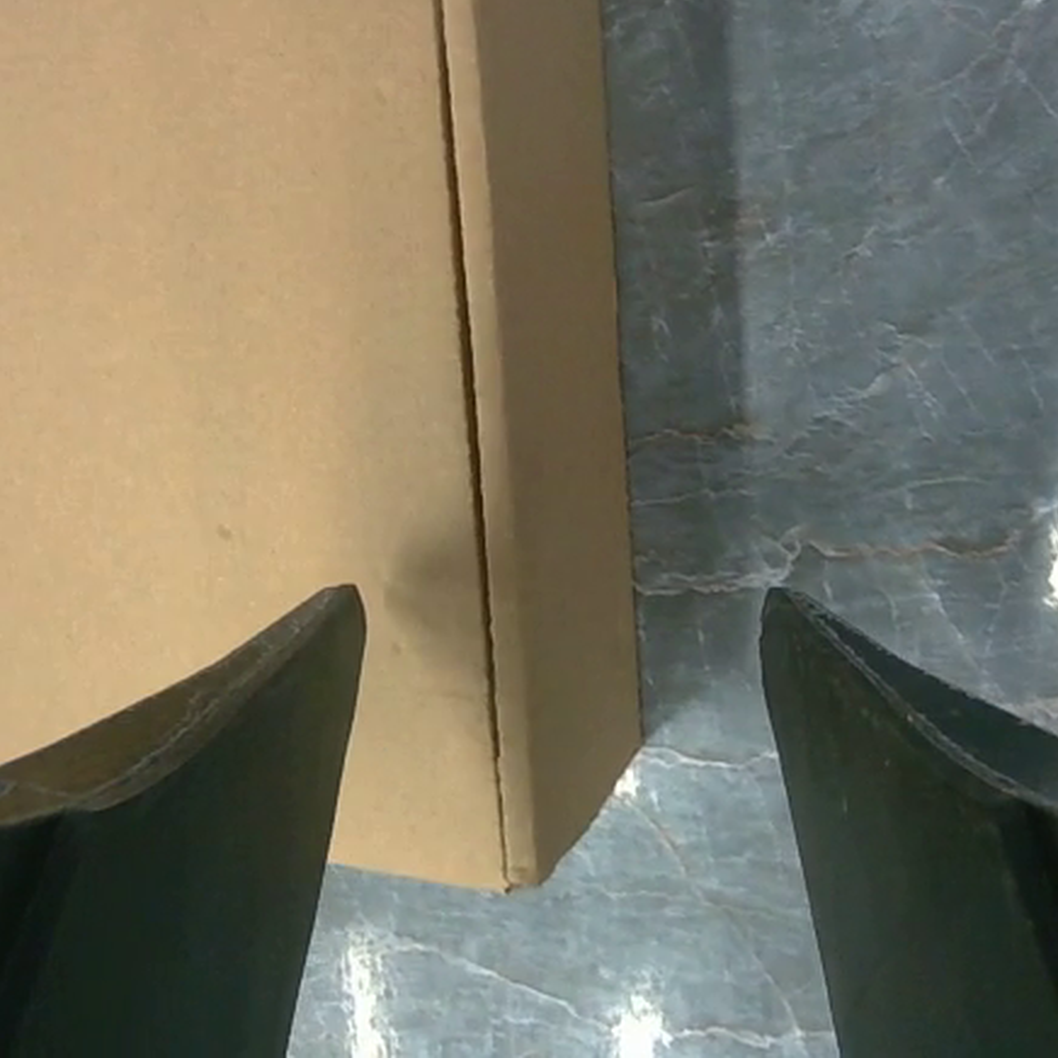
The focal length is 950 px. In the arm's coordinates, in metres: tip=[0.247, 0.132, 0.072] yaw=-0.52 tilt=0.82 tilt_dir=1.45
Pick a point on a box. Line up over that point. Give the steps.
Box: pixel (207, 270)
Where the gripper would land: (672, 541)
Error right in the picture: about -0.065 m
Error up in the picture: about 0.055 m
Picture right, in the arm's axes = (cos(yaw), sin(yaw)) = (cos(-0.52), sin(-0.52)) = (0.868, -0.497)
Picture up, in the arm's axes = (-sin(yaw), cos(yaw)) = (0.497, 0.868)
Move = error right * picture right + error up * picture up = -0.065 * (0.868, -0.497) + 0.055 * (0.497, 0.868) = (-0.029, 0.080) m
Goal = tip + move = (0.247, 0.132) + (-0.029, 0.080) = (0.218, 0.212) m
Length of the move = sqrt((-0.029)^2 + 0.080^2) = 0.085 m
Already lined up (within 0.02 m)? 0.085 >= 0.02, so no
